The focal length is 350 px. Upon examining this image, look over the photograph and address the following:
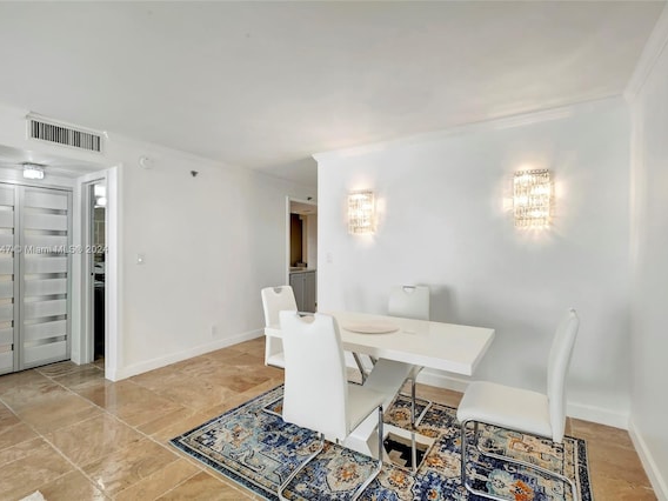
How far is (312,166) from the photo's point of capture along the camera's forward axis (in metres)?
4.55

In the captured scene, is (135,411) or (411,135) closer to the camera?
(135,411)

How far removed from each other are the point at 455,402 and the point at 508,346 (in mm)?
654

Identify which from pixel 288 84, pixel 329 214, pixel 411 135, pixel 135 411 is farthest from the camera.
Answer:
pixel 329 214

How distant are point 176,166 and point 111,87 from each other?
1638 millimetres

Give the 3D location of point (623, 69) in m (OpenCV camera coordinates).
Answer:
(1.78, -1.11, 2.14)

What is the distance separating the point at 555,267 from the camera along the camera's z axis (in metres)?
2.75

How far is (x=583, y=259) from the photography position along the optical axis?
2.65 meters

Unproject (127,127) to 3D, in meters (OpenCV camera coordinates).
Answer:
(-1.88, -1.12, 3.16)

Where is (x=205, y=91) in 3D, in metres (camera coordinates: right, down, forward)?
(-0.89, -1.10, 2.39)

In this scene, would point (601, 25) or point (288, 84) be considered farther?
point (288, 84)

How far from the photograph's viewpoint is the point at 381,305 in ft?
11.8

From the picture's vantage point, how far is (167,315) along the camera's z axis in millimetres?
3885

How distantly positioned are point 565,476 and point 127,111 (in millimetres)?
3888

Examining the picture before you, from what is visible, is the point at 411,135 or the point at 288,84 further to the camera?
the point at 411,135

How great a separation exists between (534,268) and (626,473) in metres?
1.41

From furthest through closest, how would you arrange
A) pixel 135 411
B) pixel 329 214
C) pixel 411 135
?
1. pixel 329 214
2. pixel 411 135
3. pixel 135 411

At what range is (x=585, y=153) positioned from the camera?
264cm

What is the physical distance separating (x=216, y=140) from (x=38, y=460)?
284 cm

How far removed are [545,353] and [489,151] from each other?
5.71 ft

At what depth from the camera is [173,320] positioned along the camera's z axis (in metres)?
3.94

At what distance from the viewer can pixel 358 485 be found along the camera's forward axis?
1.92 meters

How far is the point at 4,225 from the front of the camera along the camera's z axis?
3502mm
